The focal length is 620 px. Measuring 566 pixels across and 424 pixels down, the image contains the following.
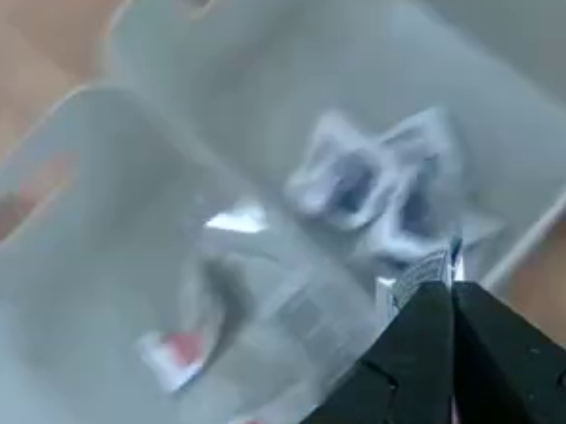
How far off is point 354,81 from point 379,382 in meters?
0.263

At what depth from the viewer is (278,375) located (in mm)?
286

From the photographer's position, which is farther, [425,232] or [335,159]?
[335,159]

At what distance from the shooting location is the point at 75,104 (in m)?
0.272

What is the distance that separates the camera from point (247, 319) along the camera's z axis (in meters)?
0.300

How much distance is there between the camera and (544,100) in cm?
27.3

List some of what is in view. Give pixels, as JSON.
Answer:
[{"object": "small white packet", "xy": [425, 270]}]

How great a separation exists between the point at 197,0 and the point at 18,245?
13.6 cm

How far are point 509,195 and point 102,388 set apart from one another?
8.37 inches

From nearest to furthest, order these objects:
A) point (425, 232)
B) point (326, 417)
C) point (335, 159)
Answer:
1. point (326, 417)
2. point (425, 232)
3. point (335, 159)

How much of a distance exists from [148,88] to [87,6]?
0.139 metres

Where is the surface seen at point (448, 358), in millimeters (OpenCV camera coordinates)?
(20, 18, 74)

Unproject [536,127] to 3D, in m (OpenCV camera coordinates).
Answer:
(0.118, -0.040, 0.272)

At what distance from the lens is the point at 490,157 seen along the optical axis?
0.277m

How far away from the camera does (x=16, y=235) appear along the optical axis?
298 millimetres

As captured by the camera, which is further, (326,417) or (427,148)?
(427,148)

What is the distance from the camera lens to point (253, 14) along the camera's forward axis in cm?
31.8

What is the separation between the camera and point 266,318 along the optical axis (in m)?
0.296
